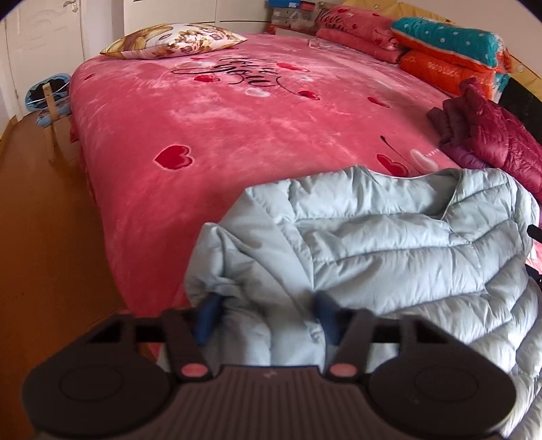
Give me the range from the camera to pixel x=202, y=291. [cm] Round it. 13 centimetres
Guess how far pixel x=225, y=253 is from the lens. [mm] 139 millimetres
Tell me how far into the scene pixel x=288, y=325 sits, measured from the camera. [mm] 122 millimetres
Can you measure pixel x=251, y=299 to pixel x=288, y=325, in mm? 23 millimetres
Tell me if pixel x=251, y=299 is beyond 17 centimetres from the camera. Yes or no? no
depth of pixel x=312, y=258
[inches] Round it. 7 inches
